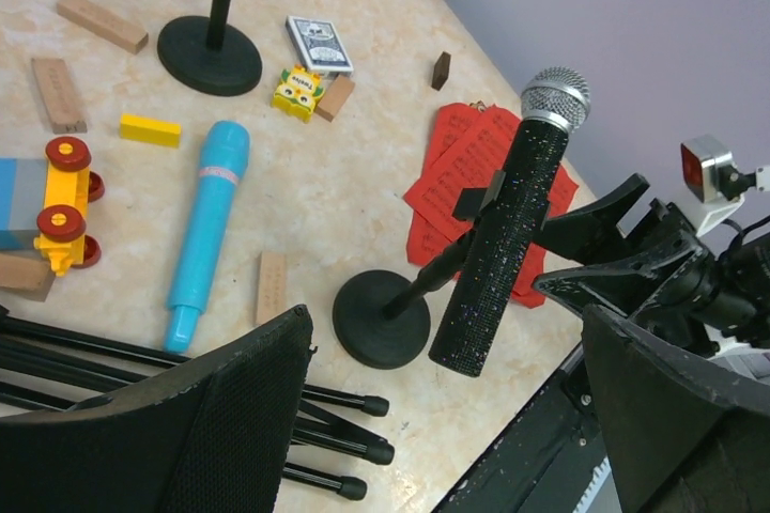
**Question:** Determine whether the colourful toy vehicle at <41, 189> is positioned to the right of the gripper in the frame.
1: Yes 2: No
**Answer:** 2

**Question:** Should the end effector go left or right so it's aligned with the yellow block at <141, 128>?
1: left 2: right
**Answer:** 1

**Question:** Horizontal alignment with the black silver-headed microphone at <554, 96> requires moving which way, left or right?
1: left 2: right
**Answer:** 2

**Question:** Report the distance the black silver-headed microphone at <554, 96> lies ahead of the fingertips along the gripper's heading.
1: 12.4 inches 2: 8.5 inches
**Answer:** 2

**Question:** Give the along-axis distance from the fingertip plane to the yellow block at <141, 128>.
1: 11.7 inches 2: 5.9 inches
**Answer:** 1

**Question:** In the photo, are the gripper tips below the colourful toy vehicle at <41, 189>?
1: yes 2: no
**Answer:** 1

